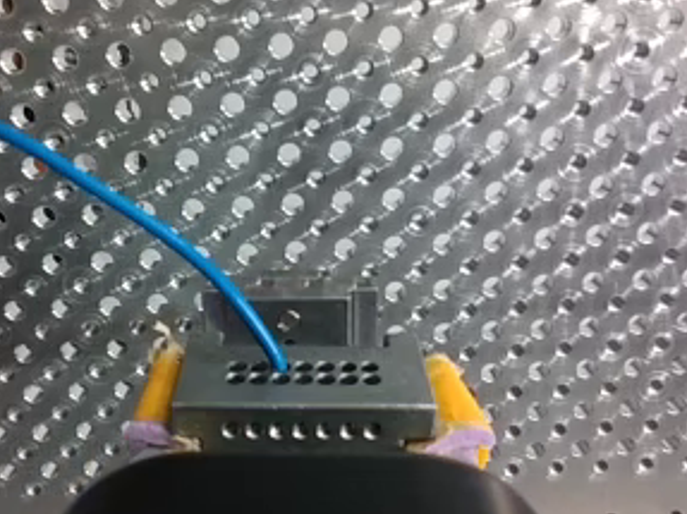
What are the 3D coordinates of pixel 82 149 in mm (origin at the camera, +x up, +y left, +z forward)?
(43, 103, 280)

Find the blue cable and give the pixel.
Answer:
(25, 147)

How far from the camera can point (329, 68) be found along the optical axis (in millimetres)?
275

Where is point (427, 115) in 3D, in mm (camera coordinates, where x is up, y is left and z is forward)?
(55, -32, 284)

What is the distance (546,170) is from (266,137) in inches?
4.40

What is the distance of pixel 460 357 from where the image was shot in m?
0.32

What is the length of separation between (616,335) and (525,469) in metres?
0.08

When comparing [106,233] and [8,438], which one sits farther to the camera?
[8,438]

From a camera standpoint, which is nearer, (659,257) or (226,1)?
(226,1)

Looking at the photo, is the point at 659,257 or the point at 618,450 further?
the point at 618,450

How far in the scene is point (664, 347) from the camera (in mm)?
324

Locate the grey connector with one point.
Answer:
(302, 395)

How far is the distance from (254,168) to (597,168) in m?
0.14

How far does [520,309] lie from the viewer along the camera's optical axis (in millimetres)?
314

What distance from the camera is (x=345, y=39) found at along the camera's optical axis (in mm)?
271

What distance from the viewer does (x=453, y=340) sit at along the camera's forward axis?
0.32 m

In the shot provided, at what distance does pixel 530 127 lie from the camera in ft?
0.94

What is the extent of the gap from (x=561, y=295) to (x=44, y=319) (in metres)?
0.22

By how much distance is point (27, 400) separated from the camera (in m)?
0.32
